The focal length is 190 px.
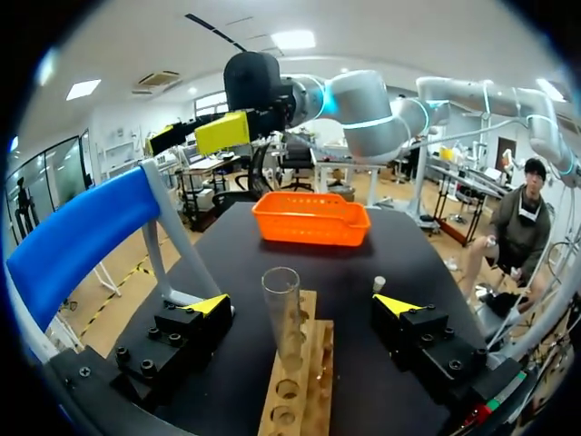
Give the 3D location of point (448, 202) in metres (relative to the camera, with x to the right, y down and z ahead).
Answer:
(2.975, -0.508, 3.030)

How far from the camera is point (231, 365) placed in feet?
0.705

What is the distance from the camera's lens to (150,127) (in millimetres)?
3286

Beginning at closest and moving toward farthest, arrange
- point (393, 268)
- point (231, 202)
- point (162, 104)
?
point (393, 268) → point (231, 202) → point (162, 104)

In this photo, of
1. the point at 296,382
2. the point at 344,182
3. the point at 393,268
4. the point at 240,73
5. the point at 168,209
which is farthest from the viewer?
the point at 344,182

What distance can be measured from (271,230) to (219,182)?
7.592 ft

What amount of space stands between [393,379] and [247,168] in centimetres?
519.8

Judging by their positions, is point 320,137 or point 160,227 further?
point 320,137

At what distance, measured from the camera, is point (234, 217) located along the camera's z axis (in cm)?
63.7

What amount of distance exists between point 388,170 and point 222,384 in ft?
16.034

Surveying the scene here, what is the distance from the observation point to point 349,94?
0.818 ft

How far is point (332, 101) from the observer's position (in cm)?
28.5

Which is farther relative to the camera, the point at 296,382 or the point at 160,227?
the point at 160,227

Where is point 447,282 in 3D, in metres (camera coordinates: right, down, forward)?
(0.342, 0.130, 0.340)

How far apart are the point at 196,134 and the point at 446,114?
2.150ft

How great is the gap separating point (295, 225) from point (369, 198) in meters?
1.679

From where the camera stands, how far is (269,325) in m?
0.286

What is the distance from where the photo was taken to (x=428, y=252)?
447 millimetres

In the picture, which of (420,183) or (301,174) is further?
(301,174)

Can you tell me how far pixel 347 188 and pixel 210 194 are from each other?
183.6 centimetres

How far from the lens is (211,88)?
3.809 meters

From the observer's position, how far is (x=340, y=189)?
235.4 centimetres

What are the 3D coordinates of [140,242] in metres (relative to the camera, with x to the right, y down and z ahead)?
(-2.046, 0.189, 1.836)
